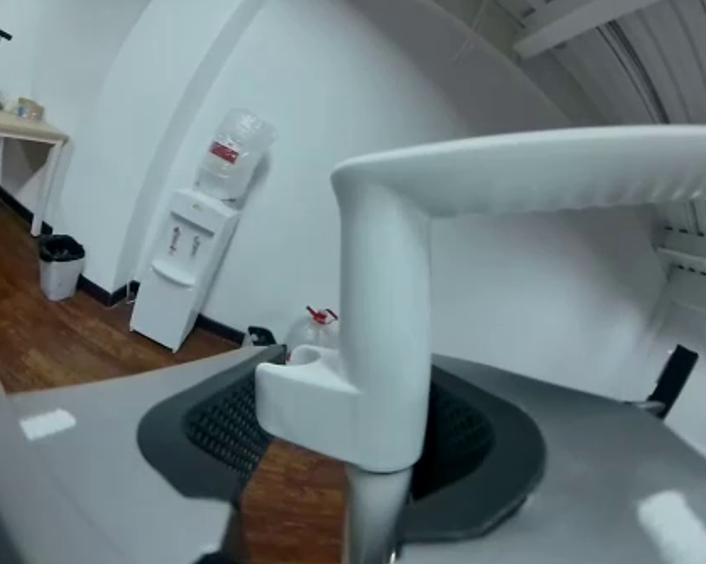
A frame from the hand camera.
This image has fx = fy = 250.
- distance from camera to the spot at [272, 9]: 37.1 inches
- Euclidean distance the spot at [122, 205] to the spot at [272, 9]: 57.4 inches
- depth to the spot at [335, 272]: 65.0 inches
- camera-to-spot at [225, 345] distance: 62.6 inches
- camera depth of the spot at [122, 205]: 40.7 inches
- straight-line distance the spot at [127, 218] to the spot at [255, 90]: 40.5 inches
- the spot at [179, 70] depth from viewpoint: 33.1 inches
